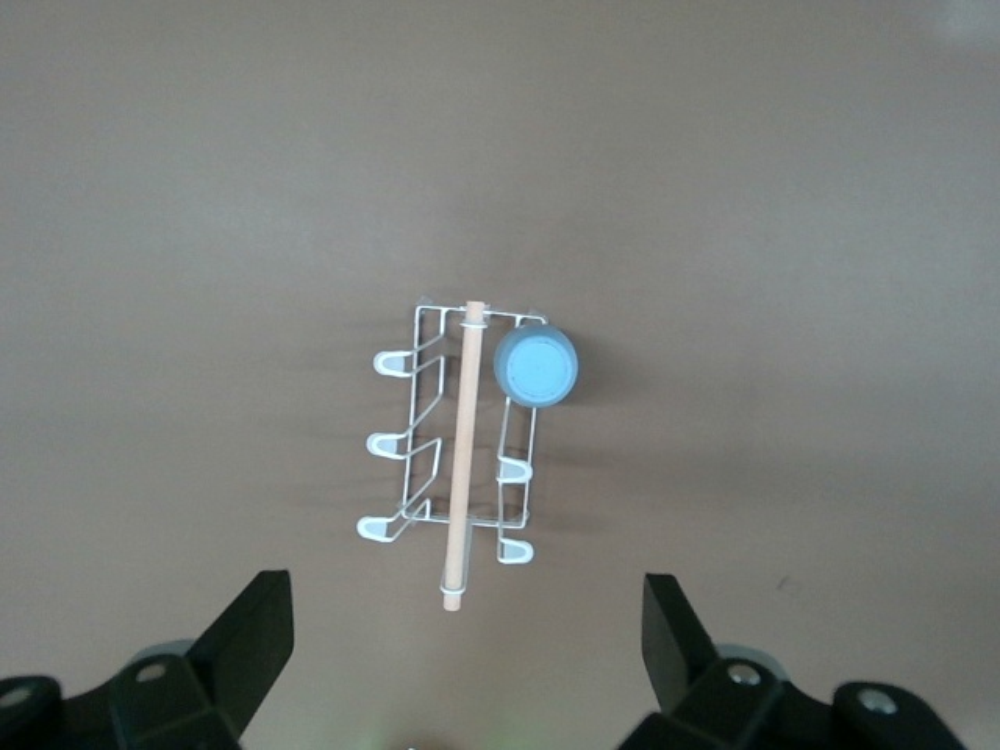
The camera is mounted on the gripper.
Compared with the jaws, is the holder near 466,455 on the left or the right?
Left for the holder near 466,455.

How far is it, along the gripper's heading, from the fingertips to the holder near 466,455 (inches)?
12.2 inches.

